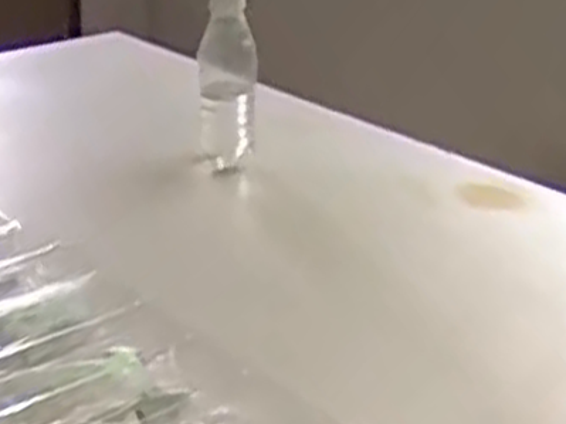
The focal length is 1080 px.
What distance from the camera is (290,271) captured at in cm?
103.4

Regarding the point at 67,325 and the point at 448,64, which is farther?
the point at 448,64

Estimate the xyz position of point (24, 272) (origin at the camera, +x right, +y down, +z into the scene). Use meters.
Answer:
(-0.166, 0.039, 0.695)

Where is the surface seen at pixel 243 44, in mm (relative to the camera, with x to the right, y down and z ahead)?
(-36, -151, 982)

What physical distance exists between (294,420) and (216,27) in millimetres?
469

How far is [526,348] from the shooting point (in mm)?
733

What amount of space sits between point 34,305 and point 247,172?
405 mm

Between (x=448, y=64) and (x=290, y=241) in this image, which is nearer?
(x=290, y=241)

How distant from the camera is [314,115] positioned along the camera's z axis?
1.024 m

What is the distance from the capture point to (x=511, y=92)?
1.783 metres

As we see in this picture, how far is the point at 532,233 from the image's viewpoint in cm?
95.2

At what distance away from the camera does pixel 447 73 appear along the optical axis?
1.678m

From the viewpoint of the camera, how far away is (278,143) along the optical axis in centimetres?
103.6

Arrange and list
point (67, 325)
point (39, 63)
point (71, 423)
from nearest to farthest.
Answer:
point (71, 423) → point (67, 325) → point (39, 63)

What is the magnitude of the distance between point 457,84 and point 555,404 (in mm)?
1071

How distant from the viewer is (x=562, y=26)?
177.0 cm

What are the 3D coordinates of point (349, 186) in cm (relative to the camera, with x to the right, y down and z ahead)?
(6.4, -2.5, 104.4)

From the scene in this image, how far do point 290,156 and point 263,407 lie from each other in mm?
484

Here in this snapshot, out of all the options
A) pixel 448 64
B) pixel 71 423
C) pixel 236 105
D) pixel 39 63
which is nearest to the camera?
pixel 71 423

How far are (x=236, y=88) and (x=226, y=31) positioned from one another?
6.4 cm

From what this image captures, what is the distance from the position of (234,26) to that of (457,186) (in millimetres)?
261

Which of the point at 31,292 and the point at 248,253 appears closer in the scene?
the point at 31,292

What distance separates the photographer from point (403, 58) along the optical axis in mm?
1627
